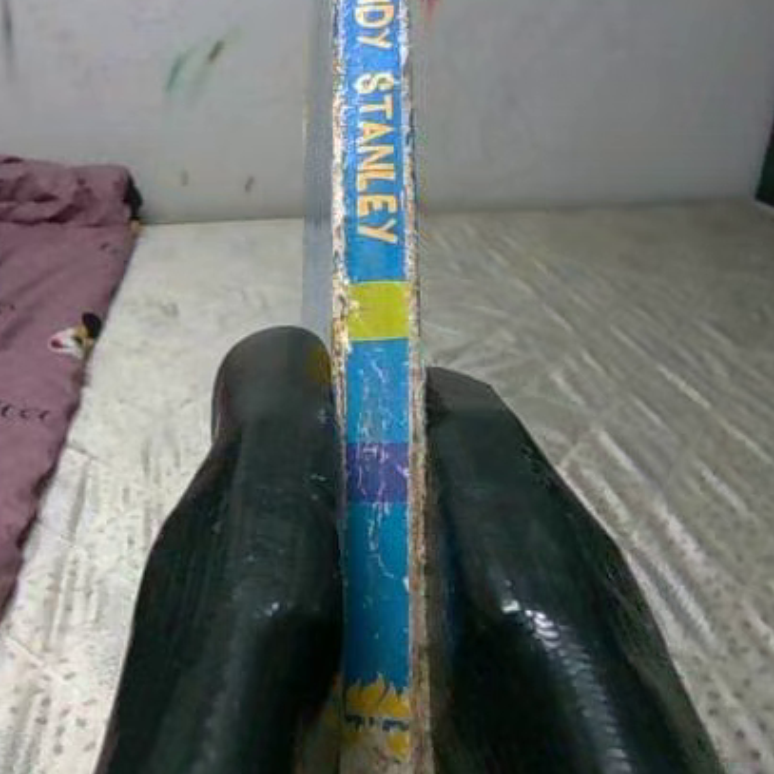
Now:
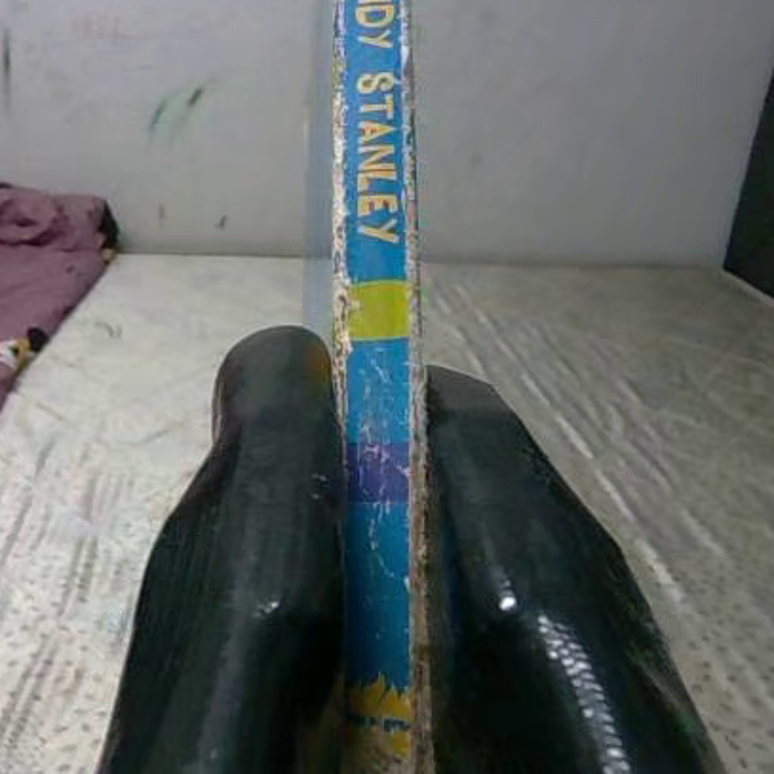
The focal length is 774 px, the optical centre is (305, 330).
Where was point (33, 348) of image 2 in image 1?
[92, 336]
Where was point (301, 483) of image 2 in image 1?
on the gripper
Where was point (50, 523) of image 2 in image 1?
hidden
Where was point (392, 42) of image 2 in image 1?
moved
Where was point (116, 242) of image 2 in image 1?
[140, 213]
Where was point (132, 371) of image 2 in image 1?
[206, 353]
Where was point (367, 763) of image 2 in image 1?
on the gripper
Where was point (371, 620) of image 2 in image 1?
on the gripper
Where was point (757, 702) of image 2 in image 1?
out of view
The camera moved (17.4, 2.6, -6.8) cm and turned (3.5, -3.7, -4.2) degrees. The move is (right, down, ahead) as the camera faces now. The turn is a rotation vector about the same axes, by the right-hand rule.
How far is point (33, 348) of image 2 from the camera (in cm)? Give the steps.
In image 1: (92, 336)
Lens distortion: small
Corrected for the turn = (92, 336) rotated by (-3.5, 3.7, 4.2) degrees = (143, 369)
Parallax in x = 143 - 33 = 110 px
Pixels from centre = 143 - 305 = -162 px
Depth = (focal length · move right - pixels from centre · move ahead) / parallax = (774 · 17.4 - (-162) · (-6.8)) / 110 = (13467.6 - 1101.6) / 110 = 12366 / 110 = 112.4 cm
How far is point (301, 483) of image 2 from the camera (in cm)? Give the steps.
In image 1: it moves with the camera, so can't triangulate
Depth by eye ≈ 6.7 cm
